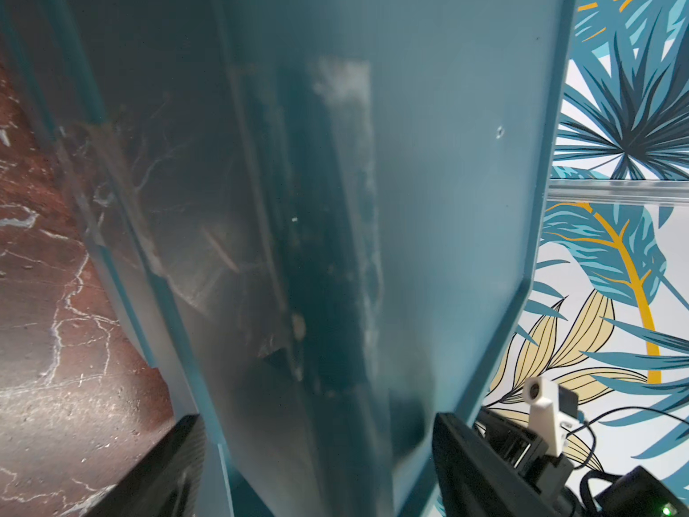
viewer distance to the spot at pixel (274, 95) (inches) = 1.7
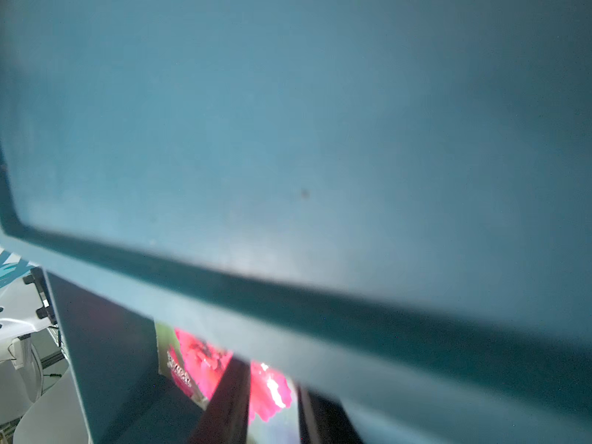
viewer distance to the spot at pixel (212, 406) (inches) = 2.6
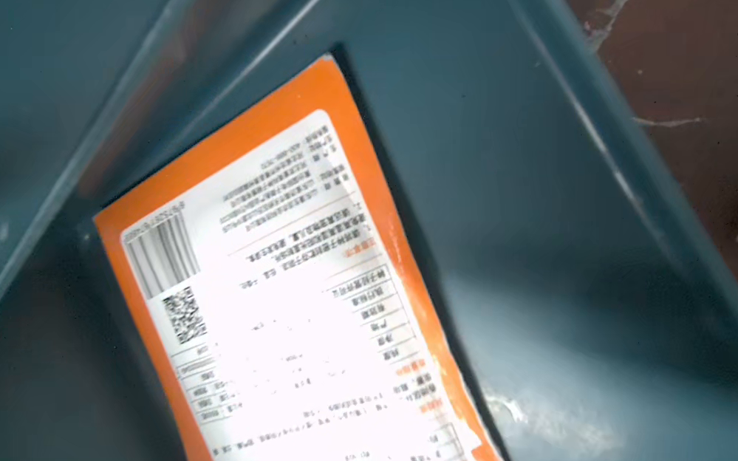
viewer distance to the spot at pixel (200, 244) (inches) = 6.4
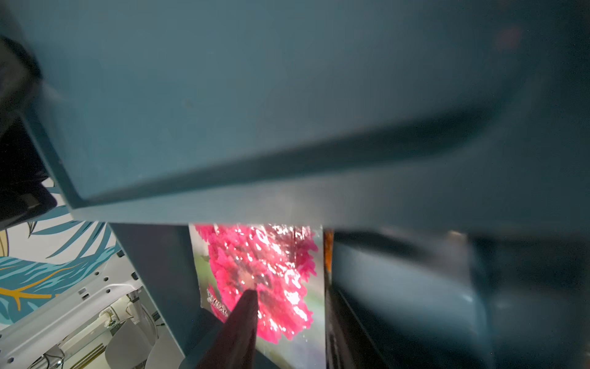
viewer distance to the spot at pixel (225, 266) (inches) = 4.9
